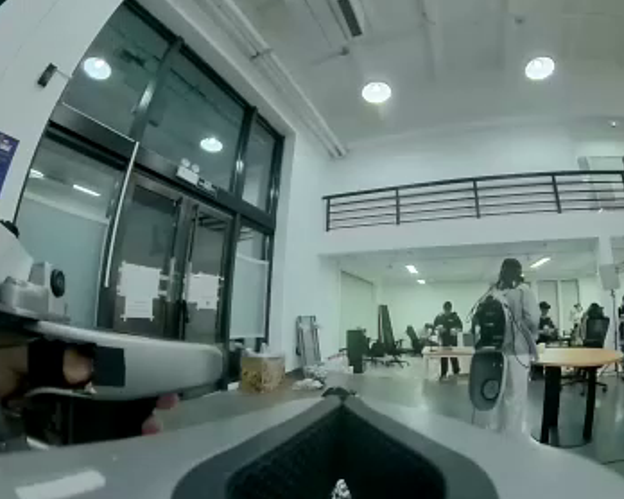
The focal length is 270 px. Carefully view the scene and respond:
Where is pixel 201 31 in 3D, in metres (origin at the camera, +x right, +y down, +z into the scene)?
(-1.534, -2.869, 3.011)

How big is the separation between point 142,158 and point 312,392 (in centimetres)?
357.5

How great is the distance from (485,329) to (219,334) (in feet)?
10.438

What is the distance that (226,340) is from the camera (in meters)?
3.603

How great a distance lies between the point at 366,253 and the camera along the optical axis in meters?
5.213

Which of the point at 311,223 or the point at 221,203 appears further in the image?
the point at 311,223

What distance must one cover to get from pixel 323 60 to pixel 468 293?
7.138 metres

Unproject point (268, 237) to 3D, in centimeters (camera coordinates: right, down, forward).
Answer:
(-76.3, -20.4, 471.8)

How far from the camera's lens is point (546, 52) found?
3.350 m

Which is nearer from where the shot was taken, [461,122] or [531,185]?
[531,185]

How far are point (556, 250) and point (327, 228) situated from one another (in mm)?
4631

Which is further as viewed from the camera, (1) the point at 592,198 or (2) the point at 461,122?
(2) the point at 461,122

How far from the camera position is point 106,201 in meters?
2.448

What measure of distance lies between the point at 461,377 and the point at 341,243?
11.090ft

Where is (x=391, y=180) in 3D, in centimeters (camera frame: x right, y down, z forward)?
(160.7, -143.5, 531.4)

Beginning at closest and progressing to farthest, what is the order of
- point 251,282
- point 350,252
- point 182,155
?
point 182,155 < point 251,282 < point 350,252

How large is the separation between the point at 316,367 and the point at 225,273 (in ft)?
7.466

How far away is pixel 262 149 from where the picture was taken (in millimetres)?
4786

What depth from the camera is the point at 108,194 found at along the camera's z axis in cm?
246.5

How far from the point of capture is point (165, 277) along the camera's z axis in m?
2.957

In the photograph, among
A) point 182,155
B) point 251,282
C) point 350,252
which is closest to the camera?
point 182,155

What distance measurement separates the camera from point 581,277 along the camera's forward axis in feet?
19.006

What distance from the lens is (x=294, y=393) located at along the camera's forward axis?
11.163 ft
